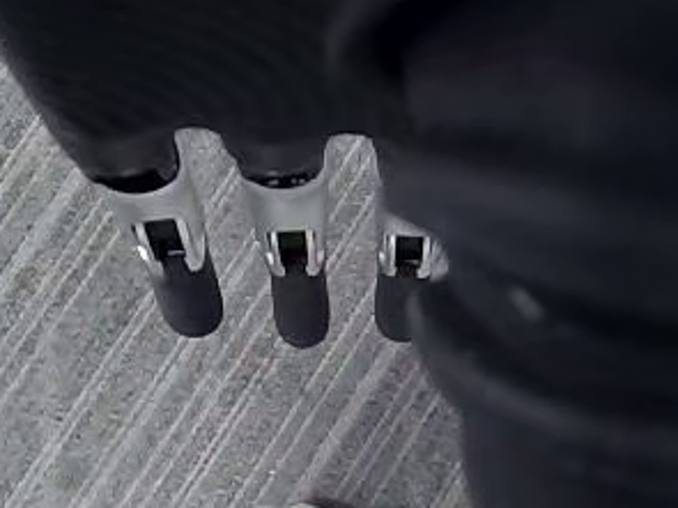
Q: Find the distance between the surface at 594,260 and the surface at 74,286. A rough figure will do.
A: About 0.60 m, straight-line.
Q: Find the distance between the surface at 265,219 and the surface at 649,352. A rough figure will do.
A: About 0.12 m, straight-line.
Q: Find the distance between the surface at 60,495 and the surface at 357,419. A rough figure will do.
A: About 0.24 m, straight-line.
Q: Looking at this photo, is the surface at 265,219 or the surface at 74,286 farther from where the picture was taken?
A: I'd go with the surface at 74,286.
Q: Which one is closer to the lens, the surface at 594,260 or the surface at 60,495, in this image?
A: the surface at 594,260
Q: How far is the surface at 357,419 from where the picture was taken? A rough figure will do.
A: Estimated at 0.57 m.
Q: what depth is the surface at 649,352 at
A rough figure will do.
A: Looks like 0.06 m.
